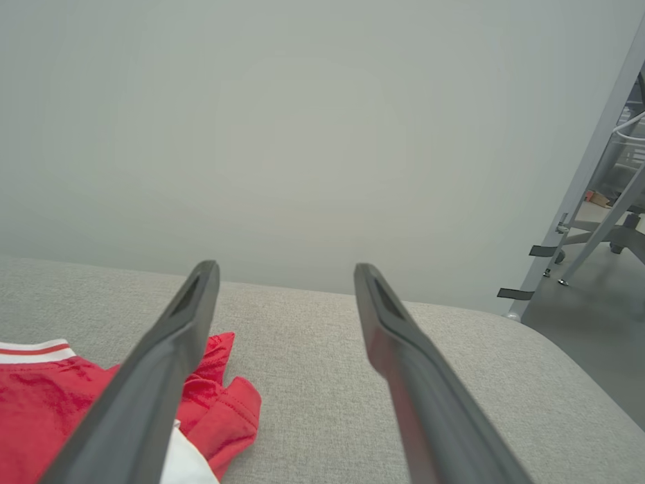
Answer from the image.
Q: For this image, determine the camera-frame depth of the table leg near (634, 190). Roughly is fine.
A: 130 cm
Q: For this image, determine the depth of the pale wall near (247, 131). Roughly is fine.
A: 54 cm
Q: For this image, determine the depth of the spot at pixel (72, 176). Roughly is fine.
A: 55 cm
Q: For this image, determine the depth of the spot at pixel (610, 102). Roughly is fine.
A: 54 cm
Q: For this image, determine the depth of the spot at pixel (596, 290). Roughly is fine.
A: 162 cm
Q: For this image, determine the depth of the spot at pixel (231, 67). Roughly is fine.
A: 49 cm
